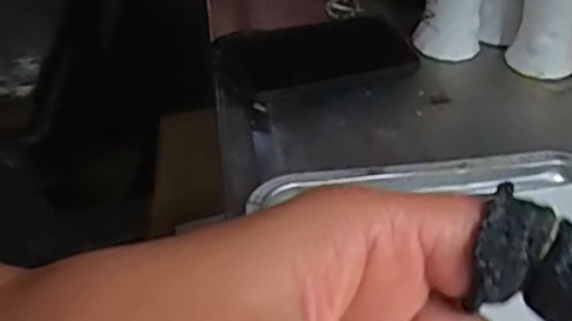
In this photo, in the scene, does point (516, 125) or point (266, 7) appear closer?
point (516, 125)

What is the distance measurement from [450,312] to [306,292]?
3.9cm

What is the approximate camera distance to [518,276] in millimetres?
175

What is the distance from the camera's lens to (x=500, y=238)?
17.3cm

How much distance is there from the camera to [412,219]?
17.4cm

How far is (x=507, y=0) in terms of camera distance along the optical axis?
715 millimetres

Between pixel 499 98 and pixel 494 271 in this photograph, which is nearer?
pixel 494 271

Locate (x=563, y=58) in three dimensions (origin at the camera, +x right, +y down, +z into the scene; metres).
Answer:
(0.240, -0.089, 0.683)

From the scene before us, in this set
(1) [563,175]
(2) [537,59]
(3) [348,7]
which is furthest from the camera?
(3) [348,7]

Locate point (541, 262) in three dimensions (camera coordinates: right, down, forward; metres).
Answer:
(0.056, 0.022, 0.176)

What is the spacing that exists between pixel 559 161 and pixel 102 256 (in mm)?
445

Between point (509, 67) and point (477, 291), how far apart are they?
57.0cm

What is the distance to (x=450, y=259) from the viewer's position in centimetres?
17.6

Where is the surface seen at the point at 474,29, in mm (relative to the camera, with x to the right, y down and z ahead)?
(169, -117, 702)

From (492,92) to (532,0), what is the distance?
87 mm

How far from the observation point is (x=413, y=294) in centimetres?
17.9

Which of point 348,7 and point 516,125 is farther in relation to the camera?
point 348,7

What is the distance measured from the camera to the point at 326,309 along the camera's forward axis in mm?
167

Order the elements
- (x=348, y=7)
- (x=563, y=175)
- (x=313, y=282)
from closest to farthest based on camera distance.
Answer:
(x=313, y=282), (x=563, y=175), (x=348, y=7)

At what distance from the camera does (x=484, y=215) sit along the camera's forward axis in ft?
0.57

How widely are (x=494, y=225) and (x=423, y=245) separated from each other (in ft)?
0.05

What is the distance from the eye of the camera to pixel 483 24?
0.73 metres

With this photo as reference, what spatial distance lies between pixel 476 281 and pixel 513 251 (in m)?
0.01
